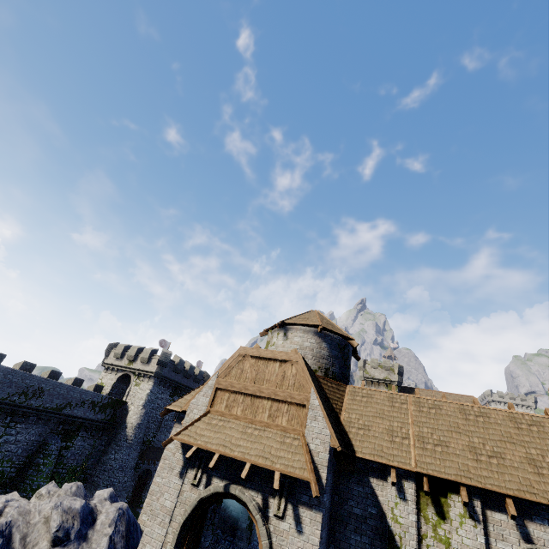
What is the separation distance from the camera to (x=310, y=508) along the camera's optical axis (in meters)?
8.93

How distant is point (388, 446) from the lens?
11539mm

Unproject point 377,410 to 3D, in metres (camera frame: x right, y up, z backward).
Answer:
(4.97, -6.54, -13.21)

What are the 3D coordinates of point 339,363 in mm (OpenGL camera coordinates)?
(3716, -5094, -15750)

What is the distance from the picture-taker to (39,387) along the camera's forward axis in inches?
1014

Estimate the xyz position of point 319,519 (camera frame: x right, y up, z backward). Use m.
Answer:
(1.43, -7.77, -8.71)

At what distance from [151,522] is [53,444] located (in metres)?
24.6

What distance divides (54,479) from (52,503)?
24888mm

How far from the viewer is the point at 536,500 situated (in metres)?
9.08

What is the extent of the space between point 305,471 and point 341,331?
9.06m

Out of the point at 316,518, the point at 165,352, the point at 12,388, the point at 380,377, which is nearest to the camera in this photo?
the point at 316,518

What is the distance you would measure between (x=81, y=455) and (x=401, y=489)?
34.1m

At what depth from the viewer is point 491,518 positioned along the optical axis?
9.55 metres

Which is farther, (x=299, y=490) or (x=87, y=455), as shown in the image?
(x=87, y=455)

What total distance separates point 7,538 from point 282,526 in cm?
890

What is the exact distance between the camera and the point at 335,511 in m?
11.0

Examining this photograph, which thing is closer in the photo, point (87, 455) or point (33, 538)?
point (33, 538)

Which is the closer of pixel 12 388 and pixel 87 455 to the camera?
pixel 12 388

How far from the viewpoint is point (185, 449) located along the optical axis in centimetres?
1130

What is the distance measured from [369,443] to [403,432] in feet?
5.30

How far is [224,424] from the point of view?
36.8ft

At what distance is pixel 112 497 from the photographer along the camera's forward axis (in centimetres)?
1227

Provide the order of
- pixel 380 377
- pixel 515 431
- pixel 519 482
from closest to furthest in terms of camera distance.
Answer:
pixel 519 482 → pixel 515 431 → pixel 380 377
